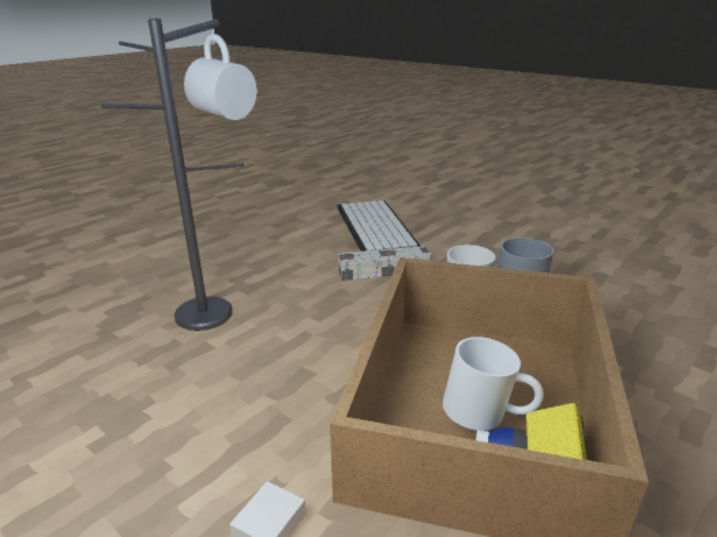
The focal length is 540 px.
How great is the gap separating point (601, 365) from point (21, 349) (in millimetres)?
871

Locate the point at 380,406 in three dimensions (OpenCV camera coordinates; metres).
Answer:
(0.031, 0.192, 0.746)

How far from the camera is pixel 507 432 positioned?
635 mm

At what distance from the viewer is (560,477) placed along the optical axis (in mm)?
510

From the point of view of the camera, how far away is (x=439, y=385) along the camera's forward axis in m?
0.787

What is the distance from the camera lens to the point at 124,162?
181.3cm

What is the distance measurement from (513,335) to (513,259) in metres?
0.128

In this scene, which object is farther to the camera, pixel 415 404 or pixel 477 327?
pixel 477 327

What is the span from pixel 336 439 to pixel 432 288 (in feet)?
1.281

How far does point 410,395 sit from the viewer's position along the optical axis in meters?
0.766

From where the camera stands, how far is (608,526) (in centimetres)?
52.2

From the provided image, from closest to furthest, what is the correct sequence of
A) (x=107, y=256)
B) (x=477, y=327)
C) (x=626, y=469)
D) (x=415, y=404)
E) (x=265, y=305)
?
(x=626, y=469)
(x=415, y=404)
(x=477, y=327)
(x=265, y=305)
(x=107, y=256)

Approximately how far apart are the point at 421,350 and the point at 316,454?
0.265m

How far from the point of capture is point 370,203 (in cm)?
141.1

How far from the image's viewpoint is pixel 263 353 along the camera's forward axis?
861mm

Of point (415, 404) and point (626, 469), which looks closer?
point (626, 469)

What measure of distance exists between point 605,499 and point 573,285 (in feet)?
1.270

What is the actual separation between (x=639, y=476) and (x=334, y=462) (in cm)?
29.5

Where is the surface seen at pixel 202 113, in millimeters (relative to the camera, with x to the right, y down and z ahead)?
(-714, -707, 2502)

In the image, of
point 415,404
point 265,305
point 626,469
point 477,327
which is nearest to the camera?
point 626,469

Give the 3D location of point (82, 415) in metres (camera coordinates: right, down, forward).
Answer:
(-0.381, 0.202, 0.734)

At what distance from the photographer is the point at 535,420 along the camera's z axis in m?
0.628
